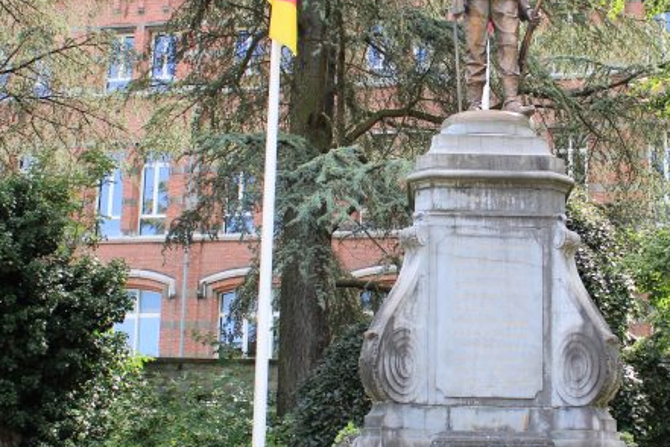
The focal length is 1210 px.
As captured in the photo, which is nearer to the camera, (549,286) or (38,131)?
(549,286)

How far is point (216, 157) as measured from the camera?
1673 centimetres

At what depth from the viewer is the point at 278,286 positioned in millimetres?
17724

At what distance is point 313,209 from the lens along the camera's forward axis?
46.8 ft

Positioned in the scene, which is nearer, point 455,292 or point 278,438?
point 455,292

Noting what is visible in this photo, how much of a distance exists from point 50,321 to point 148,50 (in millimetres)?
4565

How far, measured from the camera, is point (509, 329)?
7.45 meters

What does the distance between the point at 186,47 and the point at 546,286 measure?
12.9 m

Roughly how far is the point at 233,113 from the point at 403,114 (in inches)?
114

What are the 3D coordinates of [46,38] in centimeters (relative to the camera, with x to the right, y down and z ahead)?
(-450, -290, 1974)

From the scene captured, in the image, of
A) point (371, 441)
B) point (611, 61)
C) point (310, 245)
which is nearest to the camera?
point (371, 441)

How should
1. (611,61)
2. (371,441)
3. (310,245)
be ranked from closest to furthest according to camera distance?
(371,441), (310,245), (611,61)

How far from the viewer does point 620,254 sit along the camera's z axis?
1815 cm

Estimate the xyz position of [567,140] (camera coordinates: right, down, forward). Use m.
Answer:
(3.52, -1.26, 18.02)

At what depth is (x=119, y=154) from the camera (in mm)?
34274

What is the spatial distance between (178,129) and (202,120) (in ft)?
6.08

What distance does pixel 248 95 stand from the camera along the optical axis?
62.5 feet

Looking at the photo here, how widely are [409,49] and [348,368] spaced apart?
5170 millimetres

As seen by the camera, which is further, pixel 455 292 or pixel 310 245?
pixel 310 245

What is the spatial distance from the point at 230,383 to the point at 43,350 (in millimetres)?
2863

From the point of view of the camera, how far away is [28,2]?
19700 mm

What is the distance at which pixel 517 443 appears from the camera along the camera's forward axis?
7074 millimetres

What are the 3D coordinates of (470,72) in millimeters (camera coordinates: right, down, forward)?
(978, -1094, 8681)
